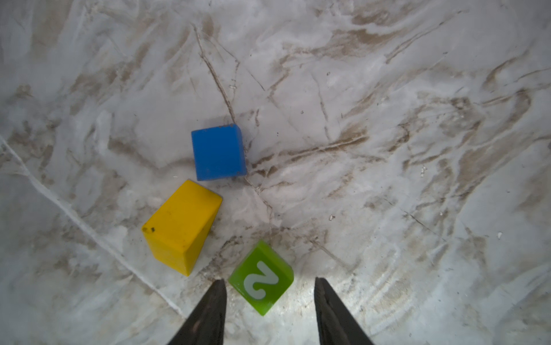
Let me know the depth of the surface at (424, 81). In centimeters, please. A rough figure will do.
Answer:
About 13 cm from the camera.
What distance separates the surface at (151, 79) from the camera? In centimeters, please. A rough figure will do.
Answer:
I'd estimate 14 cm.
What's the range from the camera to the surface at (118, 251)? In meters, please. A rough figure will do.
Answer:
The surface at (118, 251) sits about 0.14 m away.
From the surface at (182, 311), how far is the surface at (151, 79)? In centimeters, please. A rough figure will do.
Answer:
Roughly 16 cm.
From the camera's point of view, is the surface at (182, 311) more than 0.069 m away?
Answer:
Yes
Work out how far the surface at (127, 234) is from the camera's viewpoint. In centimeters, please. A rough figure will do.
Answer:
Approximately 14 cm.
